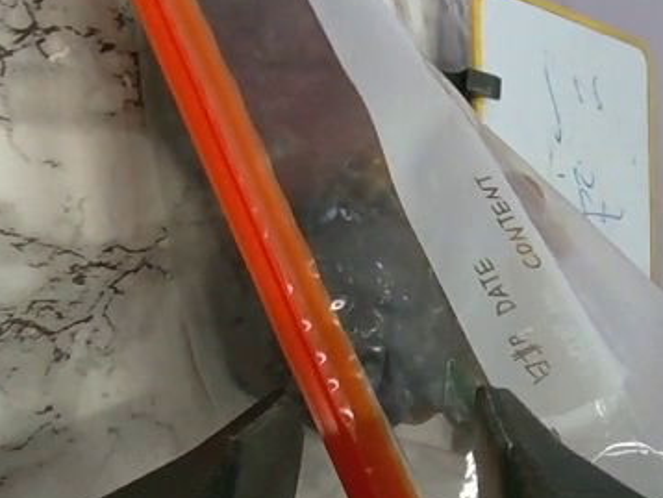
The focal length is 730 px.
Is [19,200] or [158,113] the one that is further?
[158,113]

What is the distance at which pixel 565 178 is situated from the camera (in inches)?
19.60

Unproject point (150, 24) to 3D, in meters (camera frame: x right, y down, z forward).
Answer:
(-0.034, -0.042, 0.147)

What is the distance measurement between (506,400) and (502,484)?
41 mm

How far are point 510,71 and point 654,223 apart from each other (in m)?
0.20

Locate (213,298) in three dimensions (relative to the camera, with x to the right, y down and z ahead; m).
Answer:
(-0.032, 0.014, 0.204)

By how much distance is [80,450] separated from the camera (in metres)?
0.15

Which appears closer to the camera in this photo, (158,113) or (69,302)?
(69,302)

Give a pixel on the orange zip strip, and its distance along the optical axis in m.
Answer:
(249,211), 0.141 m

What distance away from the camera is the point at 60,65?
15.6 cm

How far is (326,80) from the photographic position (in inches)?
6.63

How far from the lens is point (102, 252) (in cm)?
16.3

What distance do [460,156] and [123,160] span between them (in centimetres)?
7.9

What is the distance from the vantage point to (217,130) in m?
0.14

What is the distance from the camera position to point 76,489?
0.15 meters

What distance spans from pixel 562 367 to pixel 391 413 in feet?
0.14

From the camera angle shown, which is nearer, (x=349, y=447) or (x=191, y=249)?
(x=349, y=447)

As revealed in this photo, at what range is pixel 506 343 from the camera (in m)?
0.16
